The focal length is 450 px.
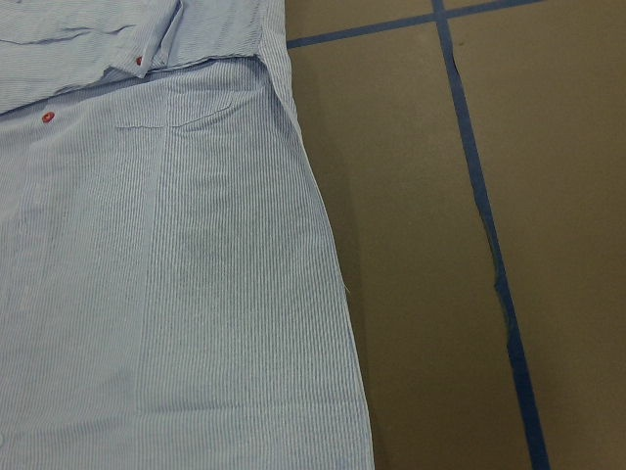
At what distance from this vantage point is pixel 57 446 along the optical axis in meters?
0.317

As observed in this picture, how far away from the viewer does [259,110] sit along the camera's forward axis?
0.405 m

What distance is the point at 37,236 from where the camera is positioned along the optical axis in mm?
390

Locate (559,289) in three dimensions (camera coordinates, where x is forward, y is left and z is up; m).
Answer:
(0.303, -0.165, -0.037)

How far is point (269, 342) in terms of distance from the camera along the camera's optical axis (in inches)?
12.63

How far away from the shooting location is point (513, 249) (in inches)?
12.57

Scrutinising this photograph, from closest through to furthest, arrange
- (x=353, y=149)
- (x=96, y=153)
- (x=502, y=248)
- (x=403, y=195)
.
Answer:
1. (x=502, y=248)
2. (x=403, y=195)
3. (x=353, y=149)
4. (x=96, y=153)

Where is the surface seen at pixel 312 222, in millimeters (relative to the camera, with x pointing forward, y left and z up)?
(350, 1, 8)

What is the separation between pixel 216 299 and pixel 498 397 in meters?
0.205

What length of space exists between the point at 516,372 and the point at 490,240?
0.091 metres

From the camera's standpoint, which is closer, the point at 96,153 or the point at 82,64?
the point at 96,153

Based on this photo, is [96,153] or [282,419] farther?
[96,153]

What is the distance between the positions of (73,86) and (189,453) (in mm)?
363

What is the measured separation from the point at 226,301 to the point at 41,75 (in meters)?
0.329

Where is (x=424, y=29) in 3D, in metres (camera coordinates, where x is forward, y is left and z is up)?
(0.409, -0.100, 0.184)

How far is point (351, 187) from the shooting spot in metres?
0.361

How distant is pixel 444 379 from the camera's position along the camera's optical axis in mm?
295

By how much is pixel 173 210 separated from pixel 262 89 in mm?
136

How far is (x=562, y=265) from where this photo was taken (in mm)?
309

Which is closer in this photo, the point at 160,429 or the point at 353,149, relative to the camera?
the point at 160,429

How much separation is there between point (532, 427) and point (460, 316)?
0.254 feet

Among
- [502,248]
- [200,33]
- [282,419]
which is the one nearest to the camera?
[282,419]

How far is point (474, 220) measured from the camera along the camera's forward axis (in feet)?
1.090
